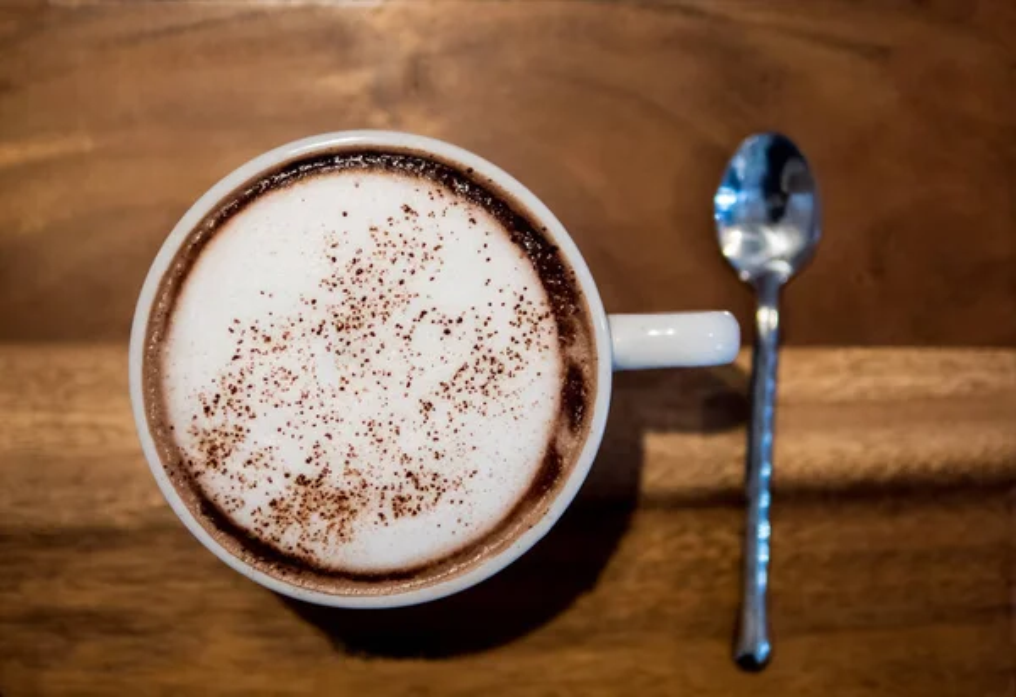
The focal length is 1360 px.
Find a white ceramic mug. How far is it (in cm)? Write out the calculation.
Pixel: (608, 349)
Opposite edges: (131, 354), (735, 349)
Size in pixels = √((735 - 131)² + (354 - 349)²) = 604 px
Actual size ≈ 12.3 cm
Distance = focal length · actual size / size in pixels = 1360 · 12.3 / 604 = 27.7 cm
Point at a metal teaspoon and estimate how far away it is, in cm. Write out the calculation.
Pixel: (764, 261)
Opposite edges: (754, 667), (769, 134)
Size in pixels = √((769 - 754)² + (667 - 134)²) = 533 px
Actual size ≈ 12.6 cm
Distance = focal length · actual size / size in pixels = 1360 · 12.6 / 533 = 32.2 cm
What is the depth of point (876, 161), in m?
0.327
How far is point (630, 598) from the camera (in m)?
0.316
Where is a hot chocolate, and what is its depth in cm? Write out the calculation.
Pixel: (369, 373)
Opposite edges: (153, 437), (583, 305)
Size in pixels = √((583 - 153)² + (437 - 305)²) = 450 px
Actual size ≈ 9.3 cm
Distance = focal length · actual size / size in pixels = 1360 · 9.3 / 450 = 28.1 cm
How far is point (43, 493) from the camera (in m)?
0.308
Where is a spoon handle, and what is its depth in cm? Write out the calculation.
Pixel: (761, 482)
Opposite edges: (750, 669), (771, 276)
Size in pixels = √((771 - 750)² + (669 - 276)²) = 394 px
Actual size ≈ 9.1 cm
Distance = focal length · actual size / size in pixels = 1360 · 9.1 / 394 = 31.4 cm
